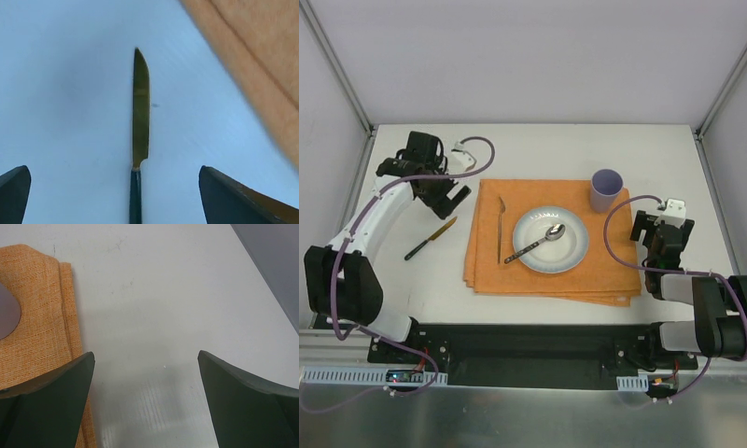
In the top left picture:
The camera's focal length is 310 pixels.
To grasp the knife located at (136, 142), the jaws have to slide right.
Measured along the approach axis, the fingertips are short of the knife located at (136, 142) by 102 mm.
